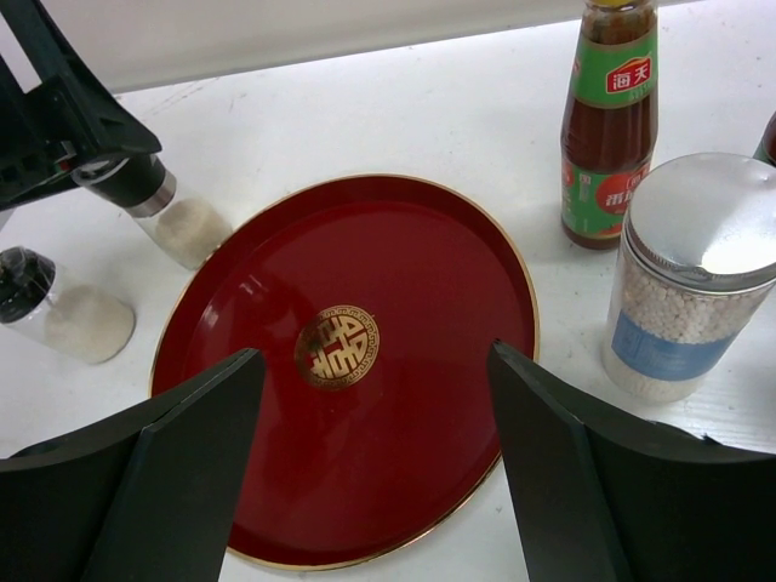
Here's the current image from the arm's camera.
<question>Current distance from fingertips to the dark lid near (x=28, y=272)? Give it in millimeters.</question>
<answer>351 mm</answer>
